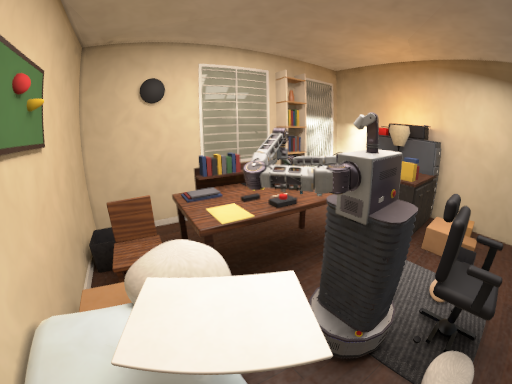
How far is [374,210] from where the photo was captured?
907mm

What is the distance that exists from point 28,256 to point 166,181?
2.383 m

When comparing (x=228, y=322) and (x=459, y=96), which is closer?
(x=228, y=322)

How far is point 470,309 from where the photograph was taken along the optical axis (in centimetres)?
73.0

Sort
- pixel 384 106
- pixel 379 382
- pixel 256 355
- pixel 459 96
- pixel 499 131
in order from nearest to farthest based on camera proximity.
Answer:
pixel 256 355 < pixel 379 382 < pixel 499 131 < pixel 459 96 < pixel 384 106

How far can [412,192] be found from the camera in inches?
87.77

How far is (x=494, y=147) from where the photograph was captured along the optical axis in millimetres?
1904

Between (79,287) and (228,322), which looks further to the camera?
(79,287)

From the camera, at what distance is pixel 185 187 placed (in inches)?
127.36

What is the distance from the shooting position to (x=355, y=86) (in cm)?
396.3

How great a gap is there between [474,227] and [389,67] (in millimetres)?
3160

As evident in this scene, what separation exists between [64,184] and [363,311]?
253.5cm

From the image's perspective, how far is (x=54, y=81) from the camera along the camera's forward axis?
4.017ft

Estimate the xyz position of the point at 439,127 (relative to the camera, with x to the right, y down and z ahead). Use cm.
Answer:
(298.5, -104.9, 269.0)

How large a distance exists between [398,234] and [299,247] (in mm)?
1772

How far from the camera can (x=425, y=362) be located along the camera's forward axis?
84.7 cm

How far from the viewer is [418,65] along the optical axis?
2.696 metres

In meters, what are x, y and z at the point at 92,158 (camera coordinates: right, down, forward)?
(-2.183, -0.447, 2.424)

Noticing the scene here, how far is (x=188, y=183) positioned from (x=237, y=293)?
9.385 feet

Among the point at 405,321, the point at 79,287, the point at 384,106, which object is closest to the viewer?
the point at 405,321

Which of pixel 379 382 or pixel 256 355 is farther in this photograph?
pixel 379 382

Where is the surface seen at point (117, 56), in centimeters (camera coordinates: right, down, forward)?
(-187.0, -183.0, 223.9)

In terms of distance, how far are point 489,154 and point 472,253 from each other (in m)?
1.649
